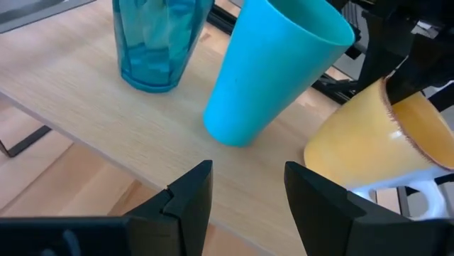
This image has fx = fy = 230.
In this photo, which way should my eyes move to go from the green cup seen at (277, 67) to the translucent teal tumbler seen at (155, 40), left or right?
Left
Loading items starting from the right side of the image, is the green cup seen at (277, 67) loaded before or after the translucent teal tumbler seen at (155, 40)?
Before
